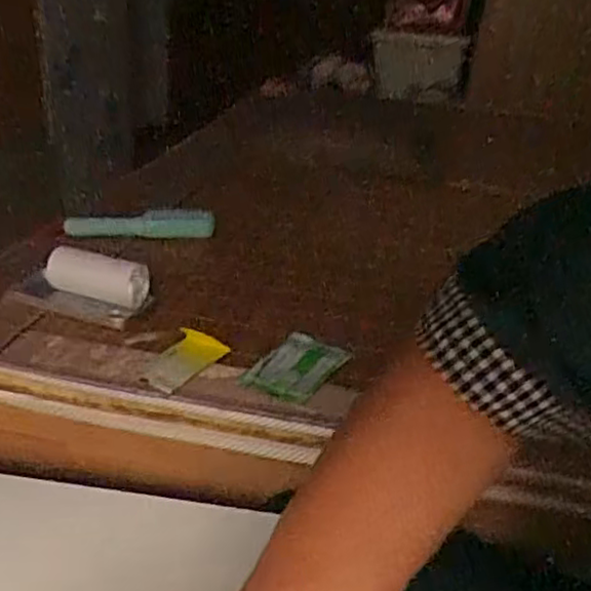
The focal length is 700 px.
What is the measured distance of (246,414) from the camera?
1.949ft

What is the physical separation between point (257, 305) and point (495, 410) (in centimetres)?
46.0

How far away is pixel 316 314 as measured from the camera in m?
0.764

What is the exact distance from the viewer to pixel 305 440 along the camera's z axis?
1.930 feet

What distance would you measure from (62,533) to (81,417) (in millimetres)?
193

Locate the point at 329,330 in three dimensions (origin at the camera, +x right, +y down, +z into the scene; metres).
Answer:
(0.038, 0.042, 0.776)

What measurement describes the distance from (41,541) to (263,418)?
216mm

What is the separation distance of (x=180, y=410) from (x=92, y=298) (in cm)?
18.1

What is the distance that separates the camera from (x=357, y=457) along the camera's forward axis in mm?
305

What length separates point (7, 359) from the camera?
2.032 feet

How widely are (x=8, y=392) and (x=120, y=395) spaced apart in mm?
112

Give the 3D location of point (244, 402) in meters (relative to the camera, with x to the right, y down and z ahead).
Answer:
(-0.044, 0.094, 0.597)

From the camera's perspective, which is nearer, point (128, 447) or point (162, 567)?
point (162, 567)

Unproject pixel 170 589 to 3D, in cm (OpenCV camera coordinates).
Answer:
(-7.6, 17.9, 41.0)

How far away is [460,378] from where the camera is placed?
31.0 centimetres

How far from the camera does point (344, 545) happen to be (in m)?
0.285

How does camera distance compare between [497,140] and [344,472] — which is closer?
[344,472]

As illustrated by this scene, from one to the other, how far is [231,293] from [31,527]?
0.352 meters

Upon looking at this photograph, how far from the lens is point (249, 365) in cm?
64.7

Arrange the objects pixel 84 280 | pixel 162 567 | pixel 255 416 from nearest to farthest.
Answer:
pixel 162 567, pixel 255 416, pixel 84 280

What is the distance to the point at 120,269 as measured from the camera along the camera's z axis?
27.85 inches

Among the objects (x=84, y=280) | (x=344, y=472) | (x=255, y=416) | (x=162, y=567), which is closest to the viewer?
(x=344, y=472)

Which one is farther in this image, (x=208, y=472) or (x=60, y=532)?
(x=208, y=472)
